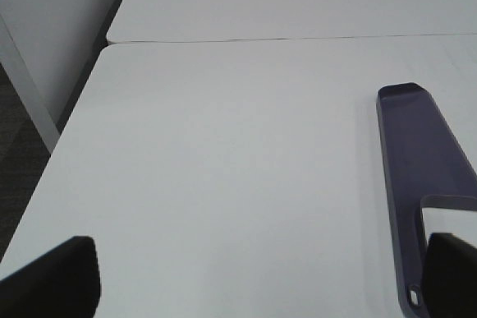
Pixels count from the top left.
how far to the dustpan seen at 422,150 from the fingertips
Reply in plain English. The gap is 42.1 cm.
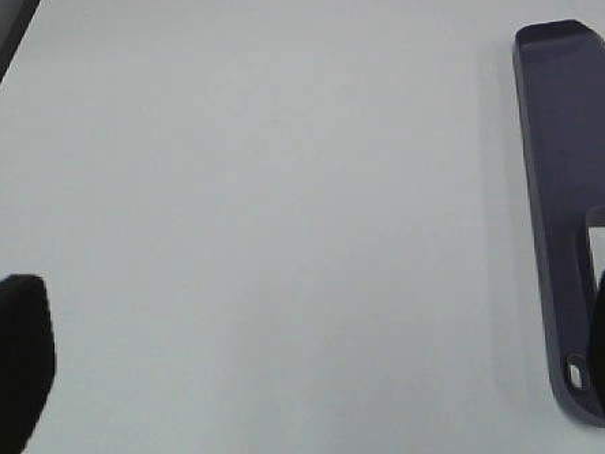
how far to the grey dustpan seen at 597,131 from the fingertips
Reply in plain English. The gap is 42.5 cm.
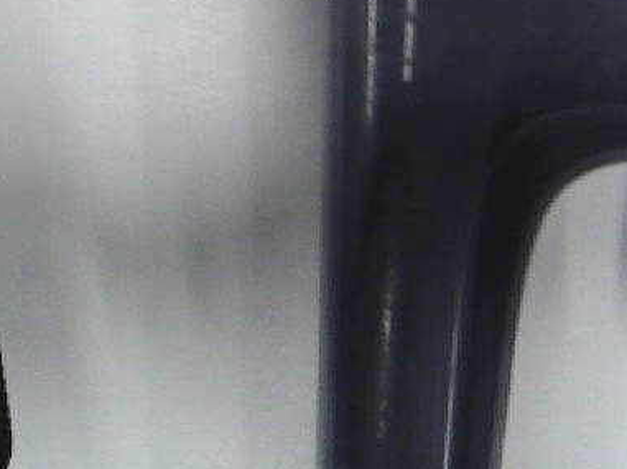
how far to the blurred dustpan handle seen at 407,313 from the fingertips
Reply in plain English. The gap is 4.0 cm.
